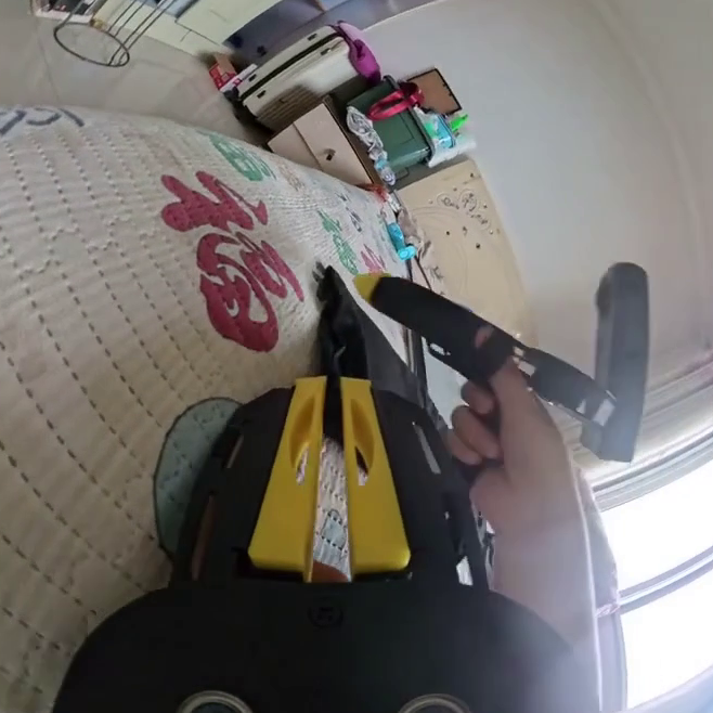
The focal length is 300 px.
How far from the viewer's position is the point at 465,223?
11.767ft

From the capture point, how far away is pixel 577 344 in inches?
164.03

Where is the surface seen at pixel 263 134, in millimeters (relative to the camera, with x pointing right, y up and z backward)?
(-1109, 2825, -3178)

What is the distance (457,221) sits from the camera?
359.2 centimetres

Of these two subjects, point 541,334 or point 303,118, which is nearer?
point 303,118

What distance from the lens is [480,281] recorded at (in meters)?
3.937

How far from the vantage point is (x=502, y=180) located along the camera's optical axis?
3185 mm

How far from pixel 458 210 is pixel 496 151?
0.905m

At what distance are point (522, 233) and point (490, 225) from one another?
44.3cm

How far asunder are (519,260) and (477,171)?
1.269 m

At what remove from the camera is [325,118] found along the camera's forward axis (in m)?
2.769

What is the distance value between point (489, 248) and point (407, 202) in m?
1.209

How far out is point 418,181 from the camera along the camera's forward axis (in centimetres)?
341.9

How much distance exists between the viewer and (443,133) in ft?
9.373

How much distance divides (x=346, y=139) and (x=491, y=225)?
2059 millimetres

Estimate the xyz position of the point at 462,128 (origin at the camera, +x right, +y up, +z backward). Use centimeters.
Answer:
(126.6, 265.7, -290.3)

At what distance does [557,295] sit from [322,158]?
141.19 inches

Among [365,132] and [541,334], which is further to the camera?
[541,334]

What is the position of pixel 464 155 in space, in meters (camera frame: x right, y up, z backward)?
(1.351, 2.465, -3.193)

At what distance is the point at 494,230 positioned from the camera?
3568 millimetres
